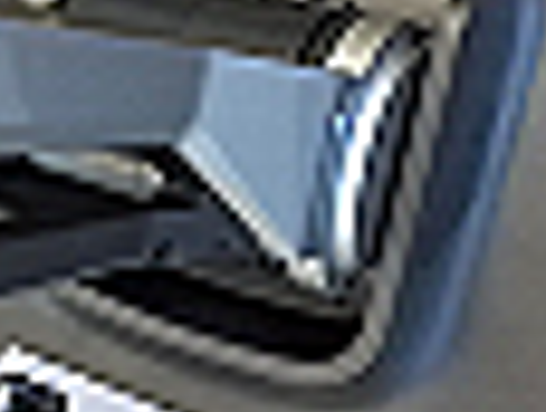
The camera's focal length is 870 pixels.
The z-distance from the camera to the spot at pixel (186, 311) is 44 cm.
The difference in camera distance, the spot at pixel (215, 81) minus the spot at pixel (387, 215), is -9 cm.
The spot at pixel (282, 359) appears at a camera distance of 40 cm.
